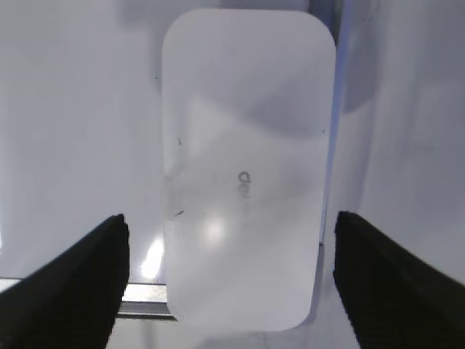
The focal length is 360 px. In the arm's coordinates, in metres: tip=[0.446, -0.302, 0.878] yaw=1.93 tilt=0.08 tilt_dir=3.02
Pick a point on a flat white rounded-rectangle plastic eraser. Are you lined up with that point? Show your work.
Flat white rounded-rectangle plastic eraser: at (247, 167)
Spot straight below the gripper: (228, 214)
Offset right in the picture ~ 0.008 m
Offset up in the picture ~ 0.018 m
Picture right, in the arm's axes = (cos(yaw), sin(yaw)) = (cos(1.93), sin(1.93)) = (-0.352, 0.936)
Picture up, in the arm's axes = (-sin(yaw), cos(yaw)) = (-0.936, -0.352)
Move = offset right * picture right + offset up * picture up = 0.008 * (-0.352, 0.936) + 0.018 * (-0.936, -0.352) = (-0.020, 0.001) m
Target = tip + move = (0.446, -0.302) + (-0.020, 0.001) = (0.426, -0.301) m
Length of the move = sqrt((-0.020)**2 + 0.001**2) = 0.02002 m
Lined up (within 0.02 m)? 0.02002 >= 0.02, so no
